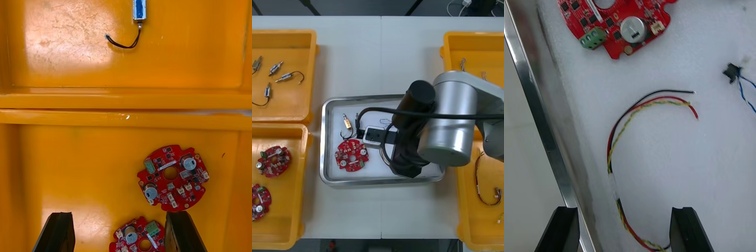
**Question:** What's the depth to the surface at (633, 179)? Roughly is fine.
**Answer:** 7 inches.

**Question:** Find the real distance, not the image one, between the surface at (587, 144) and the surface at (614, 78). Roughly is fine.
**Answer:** 2 inches.

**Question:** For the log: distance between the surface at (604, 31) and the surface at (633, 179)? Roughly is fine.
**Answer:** 5 inches.

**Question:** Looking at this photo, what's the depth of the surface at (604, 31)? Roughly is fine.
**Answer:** 6 inches.

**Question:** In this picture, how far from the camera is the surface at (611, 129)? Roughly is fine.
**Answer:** 7 inches.

